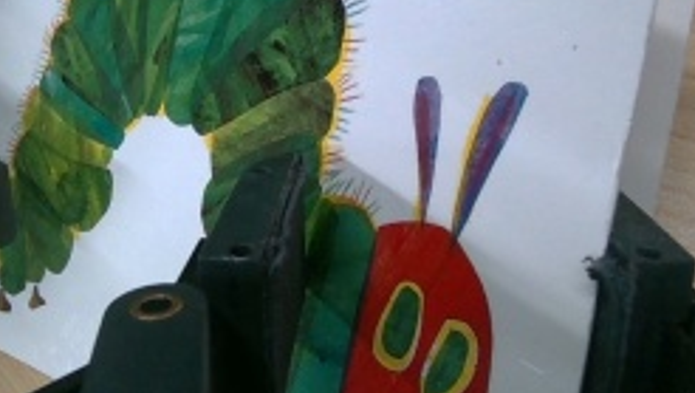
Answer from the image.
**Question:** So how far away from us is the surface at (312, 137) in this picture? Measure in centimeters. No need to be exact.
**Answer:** Approximately 10 centimeters.

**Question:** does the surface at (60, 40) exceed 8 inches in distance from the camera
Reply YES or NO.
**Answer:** NO.

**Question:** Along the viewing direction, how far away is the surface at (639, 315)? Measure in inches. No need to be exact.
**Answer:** About 3 inches.

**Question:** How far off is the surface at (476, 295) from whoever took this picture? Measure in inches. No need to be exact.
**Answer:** Looks like 3 inches.

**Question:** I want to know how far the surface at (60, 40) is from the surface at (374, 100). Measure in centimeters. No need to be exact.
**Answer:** Approximately 11 centimeters.

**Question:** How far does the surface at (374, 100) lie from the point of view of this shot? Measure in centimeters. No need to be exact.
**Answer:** 9 centimeters or so.

